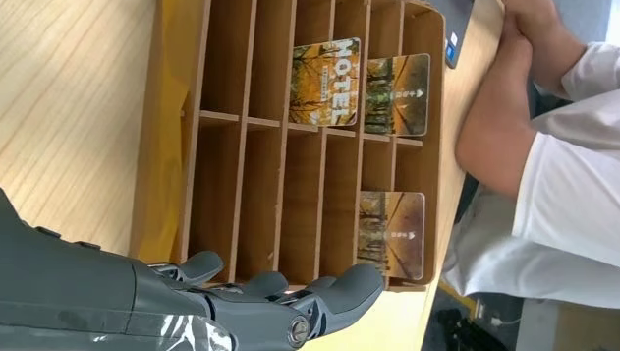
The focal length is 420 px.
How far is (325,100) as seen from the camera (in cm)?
28.2

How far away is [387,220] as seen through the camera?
289 millimetres

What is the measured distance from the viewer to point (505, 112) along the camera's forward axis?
0.52 m

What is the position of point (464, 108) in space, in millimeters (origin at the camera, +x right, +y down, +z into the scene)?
(193, -84, 553)

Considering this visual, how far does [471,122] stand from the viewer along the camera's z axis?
53.8 centimetres

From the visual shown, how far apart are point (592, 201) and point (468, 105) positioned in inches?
6.87

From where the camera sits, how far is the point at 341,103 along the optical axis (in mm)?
277

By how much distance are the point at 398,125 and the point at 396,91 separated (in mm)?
24

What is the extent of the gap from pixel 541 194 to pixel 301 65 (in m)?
0.35

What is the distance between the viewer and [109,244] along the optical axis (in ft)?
0.84

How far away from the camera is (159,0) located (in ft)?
0.88

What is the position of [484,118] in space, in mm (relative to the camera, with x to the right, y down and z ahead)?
(210, -69, 531)

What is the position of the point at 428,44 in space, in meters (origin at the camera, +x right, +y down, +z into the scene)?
(0.087, -0.097, 0.322)

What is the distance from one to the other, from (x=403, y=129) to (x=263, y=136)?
0.10m

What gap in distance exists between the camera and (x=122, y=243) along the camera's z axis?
0.26 metres

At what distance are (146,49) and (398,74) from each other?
17.3 centimetres

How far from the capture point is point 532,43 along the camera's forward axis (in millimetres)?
595

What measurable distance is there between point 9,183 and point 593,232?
1.799ft
